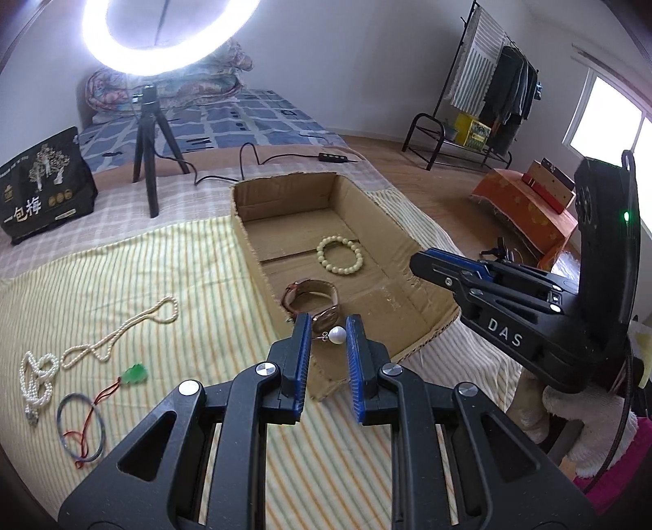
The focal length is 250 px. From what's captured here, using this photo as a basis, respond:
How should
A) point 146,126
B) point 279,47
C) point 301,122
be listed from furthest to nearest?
point 279,47
point 301,122
point 146,126

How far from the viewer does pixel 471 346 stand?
0.269 metres

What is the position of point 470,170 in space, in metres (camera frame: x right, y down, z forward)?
(1.418, -0.862, 2.093)

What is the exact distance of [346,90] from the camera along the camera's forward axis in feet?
4.916

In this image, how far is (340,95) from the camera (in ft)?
4.977

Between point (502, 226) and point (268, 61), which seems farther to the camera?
point (502, 226)

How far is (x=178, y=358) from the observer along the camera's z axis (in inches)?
7.33

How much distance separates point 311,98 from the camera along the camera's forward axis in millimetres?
1456

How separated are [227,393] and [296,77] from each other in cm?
172.0

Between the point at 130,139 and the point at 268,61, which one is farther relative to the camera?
the point at 268,61

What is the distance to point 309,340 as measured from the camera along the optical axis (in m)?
0.101

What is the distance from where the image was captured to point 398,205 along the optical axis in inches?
17.68

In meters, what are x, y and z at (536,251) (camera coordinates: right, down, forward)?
(1.297, -0.034, 1.149)

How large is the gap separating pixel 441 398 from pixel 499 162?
129.54 inches

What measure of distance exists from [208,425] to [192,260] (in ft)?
0.797

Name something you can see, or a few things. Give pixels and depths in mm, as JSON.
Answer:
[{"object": "round glossy pearl stud", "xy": [338, 335], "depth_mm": 119}, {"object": "open cardboard box", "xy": [285, 199], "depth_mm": 341}, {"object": "striped yellow sheet", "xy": [163, 265], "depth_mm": 250}]

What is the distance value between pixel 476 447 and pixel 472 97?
2.224 meters

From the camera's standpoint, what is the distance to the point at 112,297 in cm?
20.0
